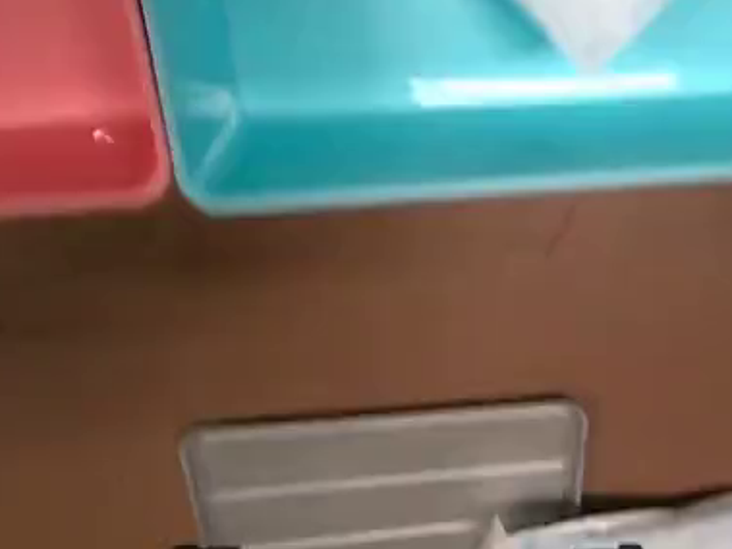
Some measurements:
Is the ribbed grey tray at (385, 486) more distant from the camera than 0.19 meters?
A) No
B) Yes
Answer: B
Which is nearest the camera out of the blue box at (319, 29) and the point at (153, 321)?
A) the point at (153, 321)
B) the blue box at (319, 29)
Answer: B
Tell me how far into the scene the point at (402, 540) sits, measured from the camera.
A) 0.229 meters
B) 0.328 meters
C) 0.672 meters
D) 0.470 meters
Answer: D
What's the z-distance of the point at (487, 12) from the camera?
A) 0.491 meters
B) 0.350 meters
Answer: B
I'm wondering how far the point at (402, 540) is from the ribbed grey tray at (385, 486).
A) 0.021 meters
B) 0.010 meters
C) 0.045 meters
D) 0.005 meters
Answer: C
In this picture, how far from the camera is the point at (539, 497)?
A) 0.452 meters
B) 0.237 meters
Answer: A
